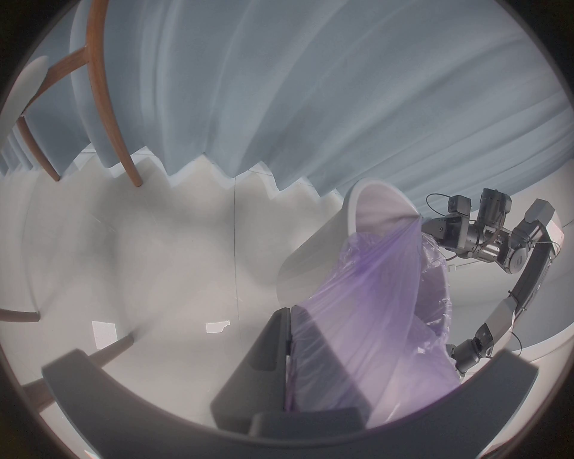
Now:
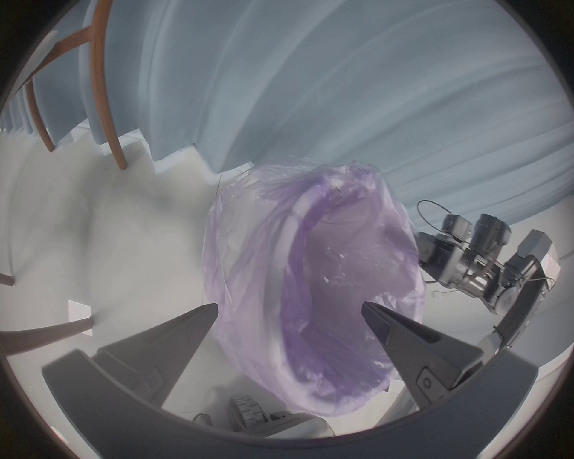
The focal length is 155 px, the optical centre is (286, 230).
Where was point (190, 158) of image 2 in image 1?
[202, 167]
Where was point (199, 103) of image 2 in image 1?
[206, 112]
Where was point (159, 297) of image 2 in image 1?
[196, 304]
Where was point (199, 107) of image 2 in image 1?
[207, 116]
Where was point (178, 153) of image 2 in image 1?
[190, 164]
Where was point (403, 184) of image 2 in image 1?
[410, 165]
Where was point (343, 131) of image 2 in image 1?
[351, 123]
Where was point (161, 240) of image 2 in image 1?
[190, 250]
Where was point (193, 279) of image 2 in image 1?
[226, 281]
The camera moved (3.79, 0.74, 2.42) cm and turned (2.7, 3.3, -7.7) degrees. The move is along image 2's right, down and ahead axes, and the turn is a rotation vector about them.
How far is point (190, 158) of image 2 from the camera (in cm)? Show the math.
In image 1: (202, 167)
Lens distortion: too large to triangulate
Depth ≈ 43.7 cm
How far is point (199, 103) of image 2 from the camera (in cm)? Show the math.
In image 1: (206, 112)
Lens distortion: too large to triangulate
Depth ≈ 28.0 cm
